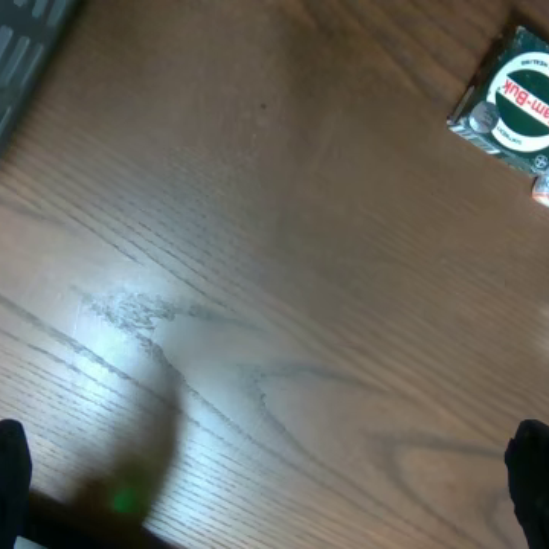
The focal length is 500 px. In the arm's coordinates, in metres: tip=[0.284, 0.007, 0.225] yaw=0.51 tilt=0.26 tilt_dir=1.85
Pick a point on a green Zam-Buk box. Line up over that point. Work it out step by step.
Green Zam-Buk box: at (529, 93)
Going straight down, the gripper lands at: (241, 254)
Offset right in the image ≈ 0.167 m
Offset up in the image ≈ 0.100 m
Image right, in the arm's axes = (cos(yaw), sin(yaw)) = (cos(0.51), sin(0.51)) = (0.873, 0.488)
Image up, in the arm's axes = (-sin(yaw), cos(yaw)) = (-0.488, 0.873)
Move = offset right × image right + offset up × image up = 0.167 × (0.873, 0.488) + 0.100 × (-0.488, 0.873) = (0.097, 0.169) m
Goal = tip + move = (0.284, 0.007) + (0.097, 0.169) = (0.381, 0.176) m
Length of the move = √(0.097² + 0.169²) = 0.195 m
Lined up before the move (within 0.02 m)? 0.195 ≥ 0.02, so no
